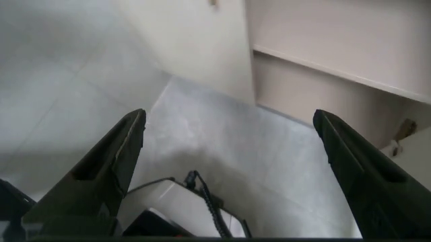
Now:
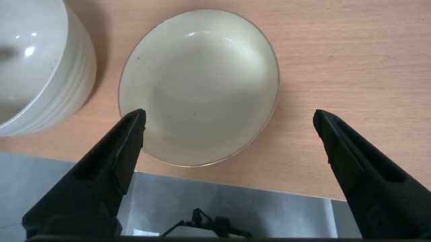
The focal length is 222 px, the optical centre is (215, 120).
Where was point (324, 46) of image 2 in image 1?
out of view
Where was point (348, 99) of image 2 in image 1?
out of view
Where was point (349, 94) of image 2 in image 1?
out of view
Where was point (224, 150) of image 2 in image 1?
out of view
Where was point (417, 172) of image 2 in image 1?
out of view
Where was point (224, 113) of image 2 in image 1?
out of view
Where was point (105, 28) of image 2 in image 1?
out of view
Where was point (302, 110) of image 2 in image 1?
out of view
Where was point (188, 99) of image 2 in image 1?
out of view
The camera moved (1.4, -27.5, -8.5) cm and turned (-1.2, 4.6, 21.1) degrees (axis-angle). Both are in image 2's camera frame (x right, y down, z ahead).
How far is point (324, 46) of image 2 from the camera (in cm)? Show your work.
Same point in image 1: out of view, so can't triangulate
Depth ~ 20.9 cm
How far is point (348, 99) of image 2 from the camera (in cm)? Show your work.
Same point in image 1: out of view, so can't triangulate
Depth ~ 18.9 cm
